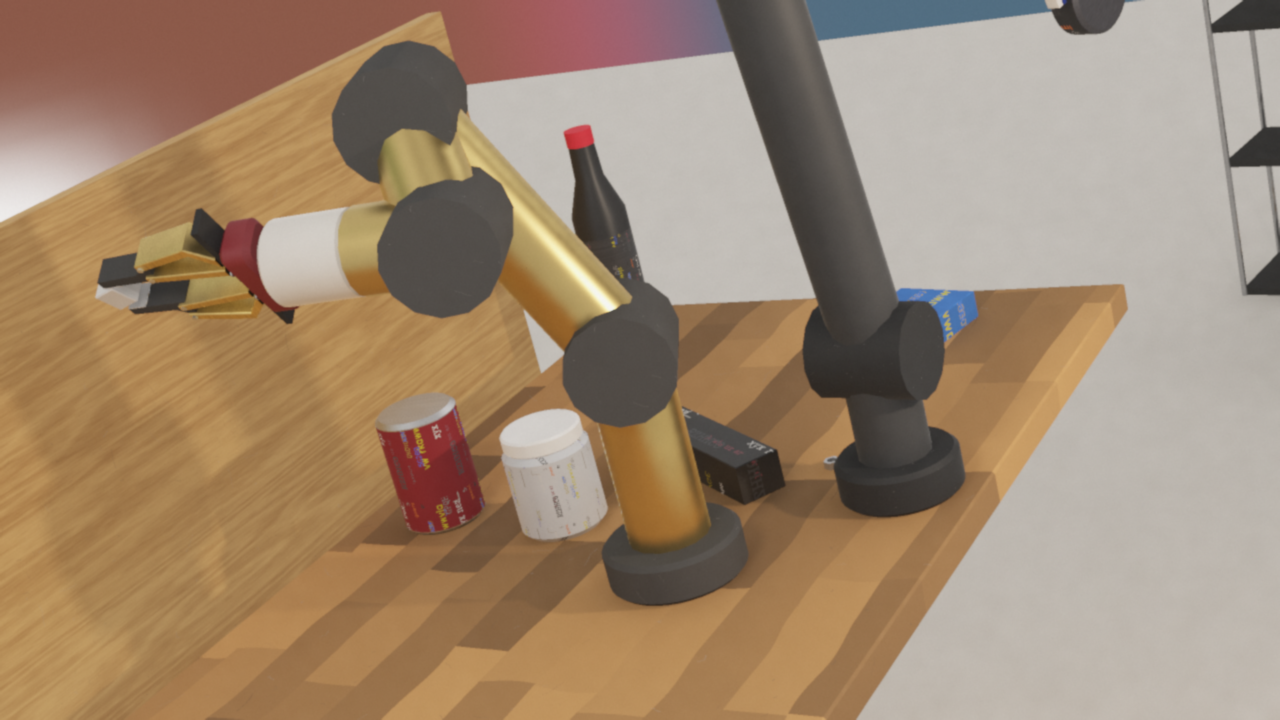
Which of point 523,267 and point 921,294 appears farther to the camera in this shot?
point 921,294

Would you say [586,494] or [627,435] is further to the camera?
[586,494]

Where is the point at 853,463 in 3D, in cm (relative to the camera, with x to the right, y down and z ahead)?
(17.3, 8.4, 152.8)

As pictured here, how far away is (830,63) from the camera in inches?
249.84

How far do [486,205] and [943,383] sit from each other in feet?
1.919

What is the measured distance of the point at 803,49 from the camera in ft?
4.430

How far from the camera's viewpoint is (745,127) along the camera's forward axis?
5.815 meters

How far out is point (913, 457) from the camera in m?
1.502

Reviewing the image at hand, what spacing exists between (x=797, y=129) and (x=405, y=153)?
285mm

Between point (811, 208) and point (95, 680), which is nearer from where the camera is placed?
point (811, 208)

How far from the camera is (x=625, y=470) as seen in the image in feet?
4.726

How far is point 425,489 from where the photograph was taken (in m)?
1.661

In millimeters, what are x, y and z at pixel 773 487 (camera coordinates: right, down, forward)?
(113, 108, 1595)

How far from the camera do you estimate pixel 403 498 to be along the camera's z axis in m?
1.678

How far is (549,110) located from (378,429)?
16.884ft

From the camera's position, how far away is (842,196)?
4.608 ft

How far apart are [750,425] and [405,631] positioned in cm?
39.9
